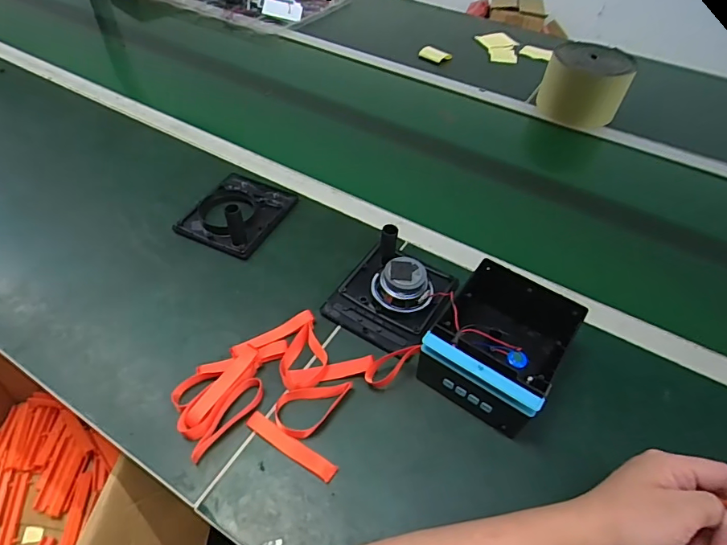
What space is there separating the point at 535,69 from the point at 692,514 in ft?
3.16

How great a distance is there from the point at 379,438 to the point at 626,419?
268 millimetres

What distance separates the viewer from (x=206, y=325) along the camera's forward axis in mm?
530

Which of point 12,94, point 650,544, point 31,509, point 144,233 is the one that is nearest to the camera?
point 650,544

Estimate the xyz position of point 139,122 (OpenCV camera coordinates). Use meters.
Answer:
(-0.394, -0.264, 0.802)

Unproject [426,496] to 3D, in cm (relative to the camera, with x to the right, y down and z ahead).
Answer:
(5.8, 20.5, 41.7)

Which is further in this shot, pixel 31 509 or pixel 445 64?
pixel 445 64

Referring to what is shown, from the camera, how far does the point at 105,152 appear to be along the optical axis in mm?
747

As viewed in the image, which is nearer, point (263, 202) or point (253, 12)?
point (263, 202)

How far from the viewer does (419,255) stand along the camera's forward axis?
610 millimetres

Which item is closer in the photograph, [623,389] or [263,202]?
[623,389]

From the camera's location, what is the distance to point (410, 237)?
25.31 inches

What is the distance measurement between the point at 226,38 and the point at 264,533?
114.0 centimetres

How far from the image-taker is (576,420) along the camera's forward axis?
474 mm

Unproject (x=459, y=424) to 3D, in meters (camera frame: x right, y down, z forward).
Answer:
(0.096, 0.152, 0.454)

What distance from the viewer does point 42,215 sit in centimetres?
64.0

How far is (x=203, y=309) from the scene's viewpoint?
546mm

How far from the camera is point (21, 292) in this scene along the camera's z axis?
0.55m

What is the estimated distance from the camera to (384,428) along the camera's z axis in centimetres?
44.4

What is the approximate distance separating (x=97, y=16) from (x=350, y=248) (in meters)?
1.39

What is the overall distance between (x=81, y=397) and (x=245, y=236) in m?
0.26

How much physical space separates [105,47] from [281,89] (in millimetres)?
803

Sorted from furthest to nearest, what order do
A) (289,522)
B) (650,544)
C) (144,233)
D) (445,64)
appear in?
(445,64) > (144,233) > (289,522) > (650,544)
